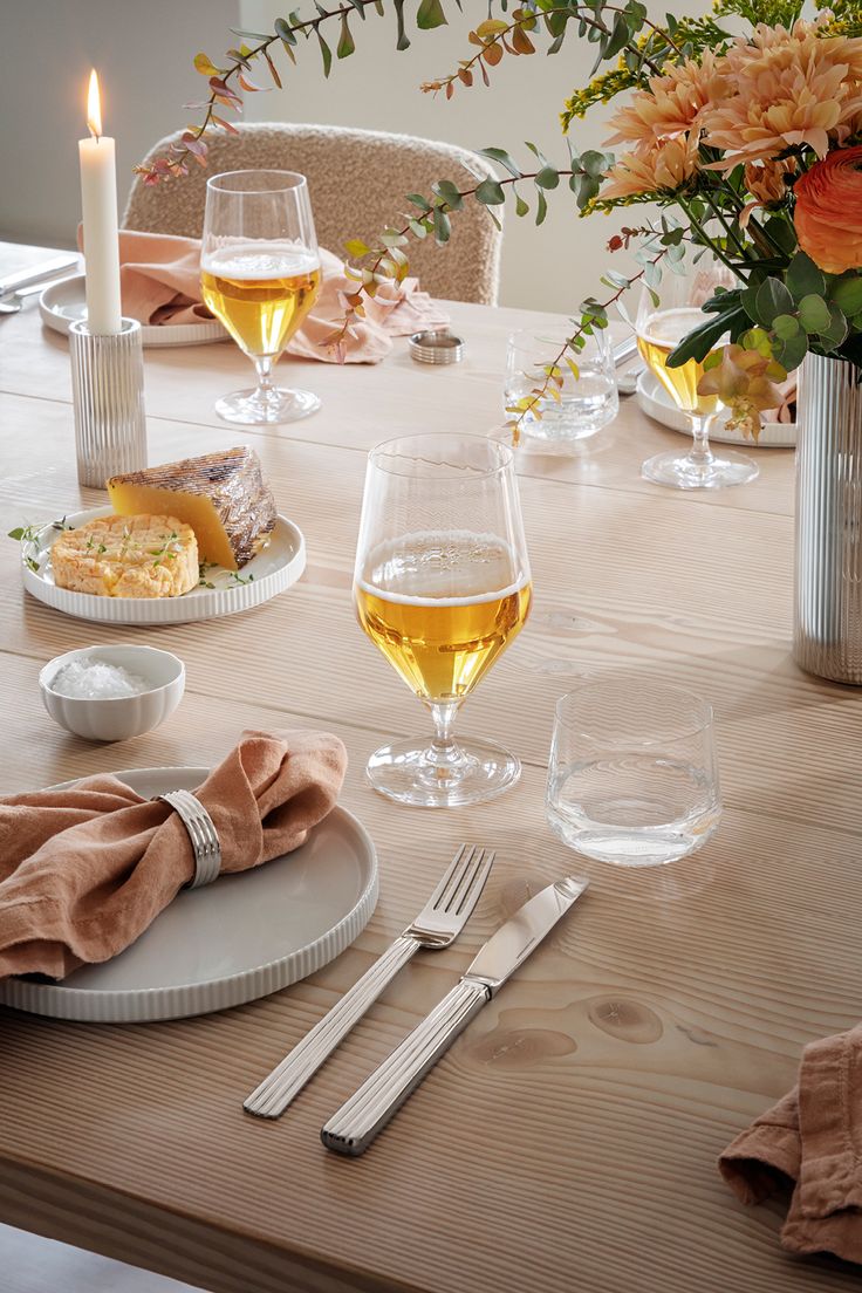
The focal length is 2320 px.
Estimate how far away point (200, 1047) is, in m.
1.022
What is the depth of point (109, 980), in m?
1.044
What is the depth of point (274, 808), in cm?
112.8
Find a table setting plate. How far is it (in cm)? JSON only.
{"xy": [169, 610], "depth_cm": 136.3}
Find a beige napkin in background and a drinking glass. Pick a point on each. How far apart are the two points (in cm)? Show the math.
Beige napkin in background: pixel (182, 302), depth ~ 186.1 cm
Drinking glass: pixel (440, 600), depth ~ 115.5 cm
Gap in the image plane ~ 32.5 cm
Depth gap = 186.1 - 115.5 = 70.6 cm
Distance = sqrt(gap in the image plane**2 + depth gap**2) = sqrt(32.5**2 + 70.6**2) = 77.7 cm
